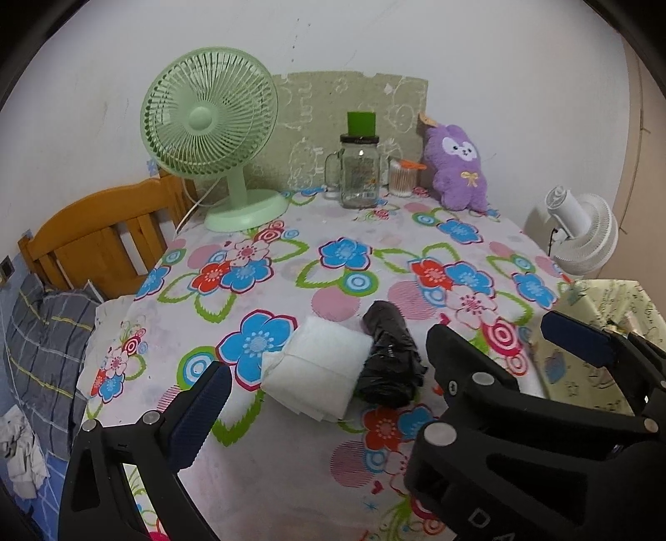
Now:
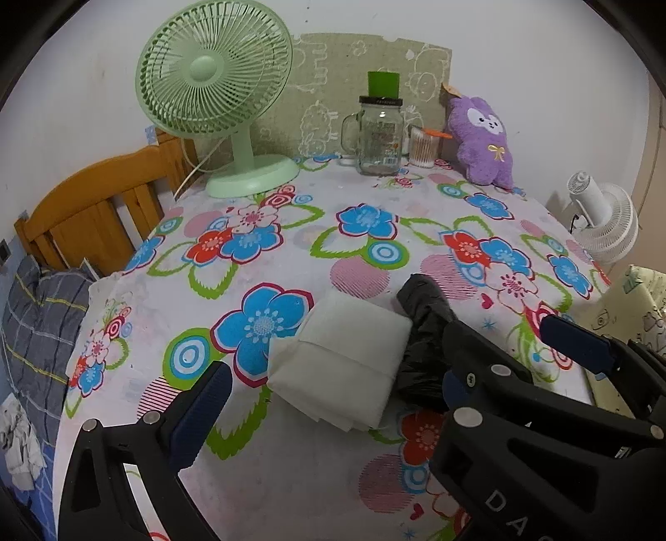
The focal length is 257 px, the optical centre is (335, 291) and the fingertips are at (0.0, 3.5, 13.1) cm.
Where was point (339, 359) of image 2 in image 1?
[314, 367]
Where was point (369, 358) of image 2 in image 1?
[337, 366]
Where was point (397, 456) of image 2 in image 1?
[360, 442]
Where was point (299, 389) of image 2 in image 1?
[284, 390]
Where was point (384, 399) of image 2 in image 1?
[348, 397]
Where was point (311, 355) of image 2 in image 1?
[294, 365]
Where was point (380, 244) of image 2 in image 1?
[354, 275]
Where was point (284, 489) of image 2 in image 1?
[272, 467]
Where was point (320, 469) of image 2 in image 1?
[299, 451]
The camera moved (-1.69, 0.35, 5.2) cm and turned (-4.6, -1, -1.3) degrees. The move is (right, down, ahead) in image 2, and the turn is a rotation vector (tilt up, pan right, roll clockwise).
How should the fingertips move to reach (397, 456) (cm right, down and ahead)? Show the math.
Match in image 1: (360, 442)
Lens distortion: too large to triangulate
Estimated depth ≈ 12.5 cm
Right of the camera ≈ 3.6 cm
Down from the camera ≈ 9.7 cm
Offset = (right, down, depth) − fingertips = (3.6, 9.7, 12.5) − (0.0, 3.5, 13.1) = (3.6, 6.2, -0.6) cm
If I closed now, would that point be between the fingertips? no
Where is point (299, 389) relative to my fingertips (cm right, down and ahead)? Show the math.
Match in image 1: (284, 390)
Lens distortion: small
Corrected for the turn = (284, 390) rotated by (4.6, 1, 1.3) degrees = (288, 366)
Parallax in y = 366 − 389 = -23 px
Pixels from centre = 366 − 291 = 75 px
Depth = (focal length × move down − pixels from centre × move ahead) / parallax = (257 × 0.35 − 75 × 5.2) / (-23) = (89.95 − 390) / (-23) = -300.05 / (-23) = 13.0 cm
Right of the camera ≈ -1.9 cm
Down from the camera ≈ 5.3 cm
Offset = (right, down, depth) − fingertips = (-1.9, 5.3, 13.0) − (0.0, 3.5, 13.1) = (-1.9, 1.8, -0.1) cm
If I closed now, would that point be between the fingertips? maybe
